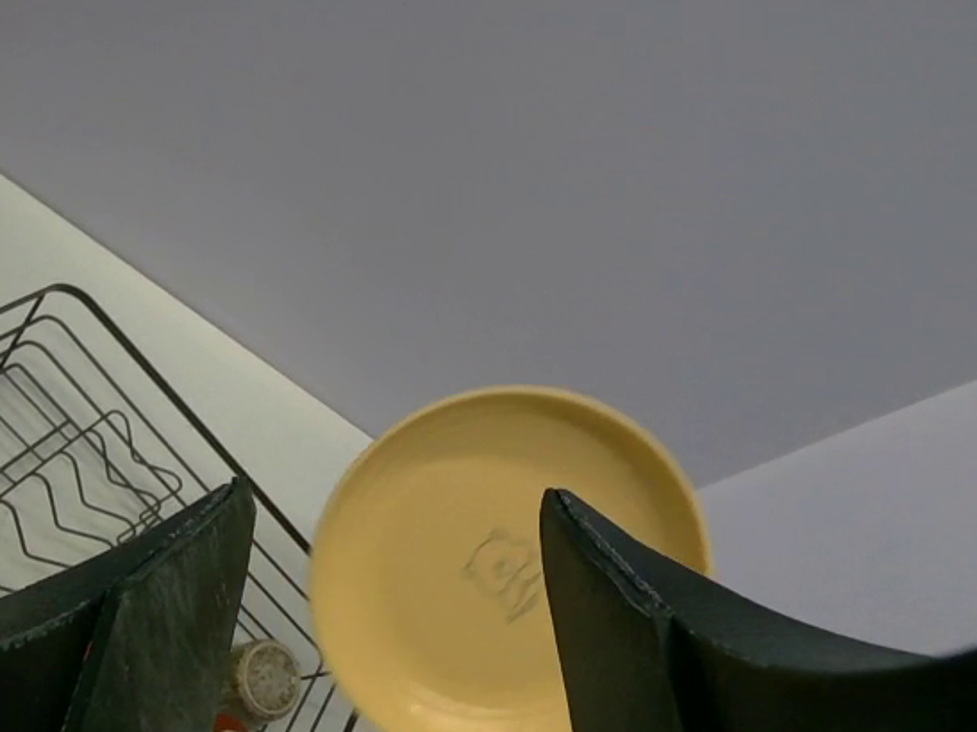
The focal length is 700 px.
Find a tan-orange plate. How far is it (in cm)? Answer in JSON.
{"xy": [427, 582], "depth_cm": 35.5}
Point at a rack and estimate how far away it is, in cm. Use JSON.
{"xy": [22, 440], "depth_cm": 55.8}
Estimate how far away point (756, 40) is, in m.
0.56
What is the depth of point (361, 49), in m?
0.57
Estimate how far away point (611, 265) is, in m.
0.72
